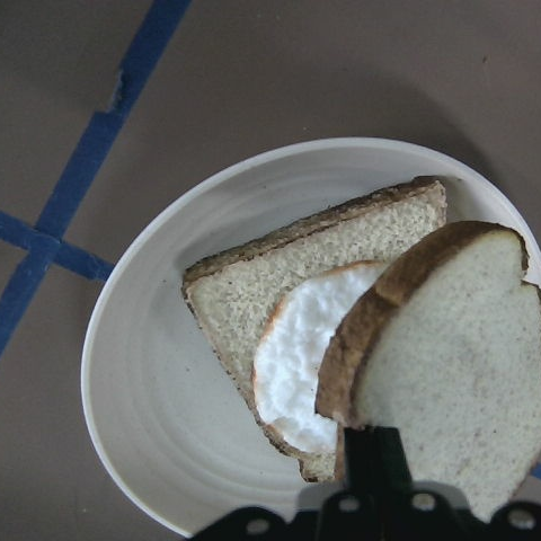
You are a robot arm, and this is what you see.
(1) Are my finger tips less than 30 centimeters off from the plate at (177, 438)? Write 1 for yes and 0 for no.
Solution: 1
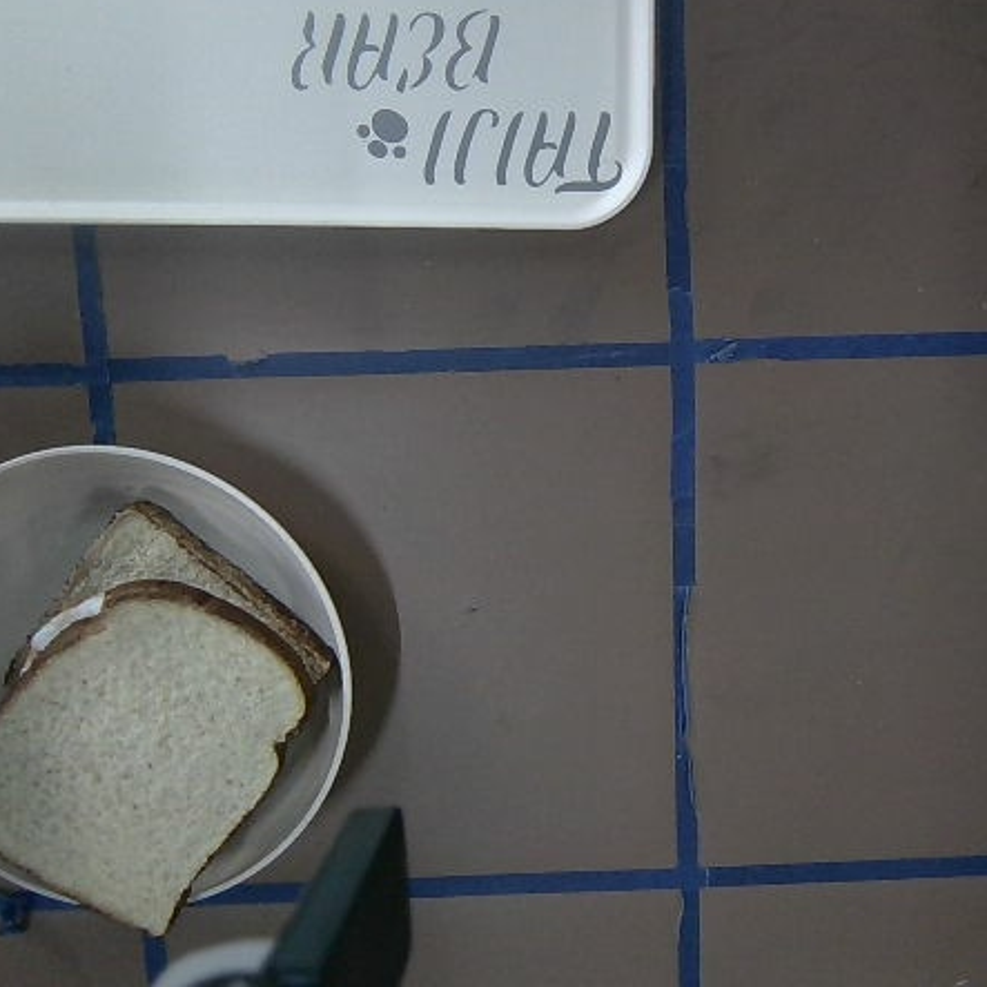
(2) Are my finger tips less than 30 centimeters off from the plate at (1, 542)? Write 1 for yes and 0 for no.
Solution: 0
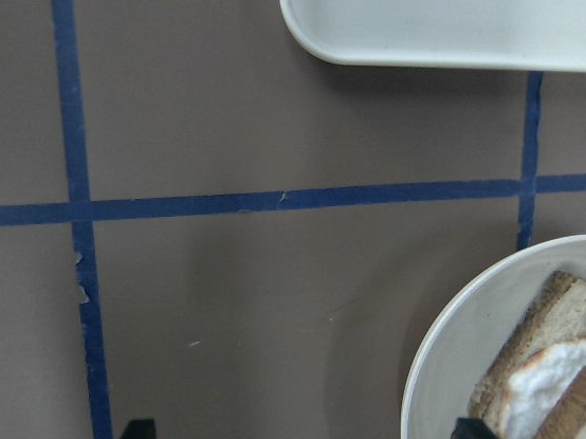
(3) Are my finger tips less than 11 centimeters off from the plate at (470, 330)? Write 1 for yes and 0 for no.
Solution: 0
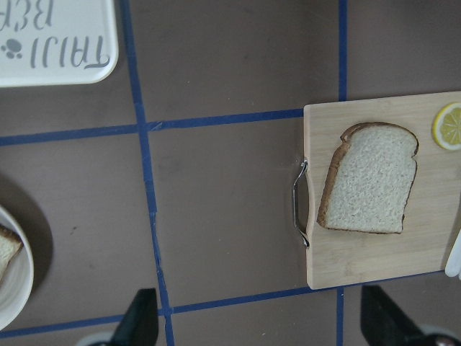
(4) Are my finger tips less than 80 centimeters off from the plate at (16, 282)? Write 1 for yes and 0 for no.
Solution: 1
